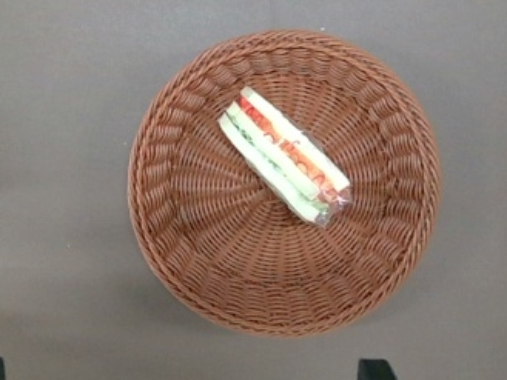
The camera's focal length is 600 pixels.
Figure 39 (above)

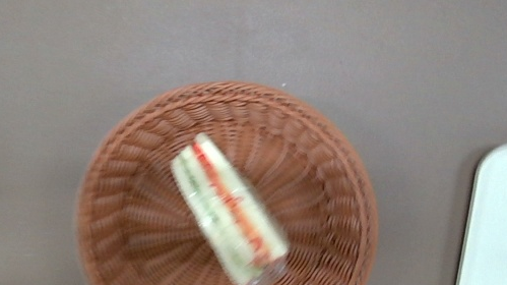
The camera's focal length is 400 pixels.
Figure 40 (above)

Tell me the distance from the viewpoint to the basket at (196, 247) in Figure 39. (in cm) 61.2
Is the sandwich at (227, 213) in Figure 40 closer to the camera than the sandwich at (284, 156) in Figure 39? Yes
